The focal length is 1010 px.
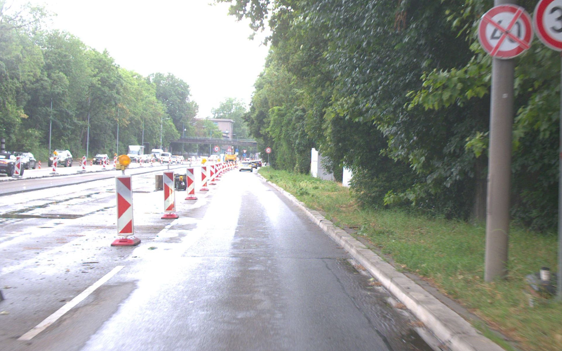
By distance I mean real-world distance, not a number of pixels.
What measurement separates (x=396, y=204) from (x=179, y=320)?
17.3 meters

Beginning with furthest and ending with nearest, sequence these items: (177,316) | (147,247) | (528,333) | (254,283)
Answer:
(147,247)
(254,283)
(177,316)
(528,333)

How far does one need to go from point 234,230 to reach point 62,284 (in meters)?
9.95

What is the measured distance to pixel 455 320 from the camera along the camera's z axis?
891 centimetres

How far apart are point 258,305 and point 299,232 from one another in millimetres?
10669

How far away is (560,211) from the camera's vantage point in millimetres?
17875

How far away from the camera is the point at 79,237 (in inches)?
754

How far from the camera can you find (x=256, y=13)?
31.7m

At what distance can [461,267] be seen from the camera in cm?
1259

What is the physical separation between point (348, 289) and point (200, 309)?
2.42 m

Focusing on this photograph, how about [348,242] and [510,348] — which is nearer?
[510,348]

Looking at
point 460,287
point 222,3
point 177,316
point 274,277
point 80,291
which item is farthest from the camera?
point 222,3

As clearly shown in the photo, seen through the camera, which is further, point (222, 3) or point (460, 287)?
point (222, 3)

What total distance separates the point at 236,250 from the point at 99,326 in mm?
8295

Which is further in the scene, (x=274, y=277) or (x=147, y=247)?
(x=147, y=247)

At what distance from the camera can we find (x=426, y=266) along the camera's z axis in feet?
42.1

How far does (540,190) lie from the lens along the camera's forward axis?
18254 mm

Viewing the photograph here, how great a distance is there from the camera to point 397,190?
23.9m

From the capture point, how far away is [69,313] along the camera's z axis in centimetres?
995

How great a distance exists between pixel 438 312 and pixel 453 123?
39.9ft

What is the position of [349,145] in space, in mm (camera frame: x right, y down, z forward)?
(1831, -791, 26692)

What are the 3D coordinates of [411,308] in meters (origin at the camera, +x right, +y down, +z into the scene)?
(1.39, 1.40, 10.68)

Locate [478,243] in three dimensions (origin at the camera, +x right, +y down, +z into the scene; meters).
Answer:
(2.79, 0.96, 14.22)
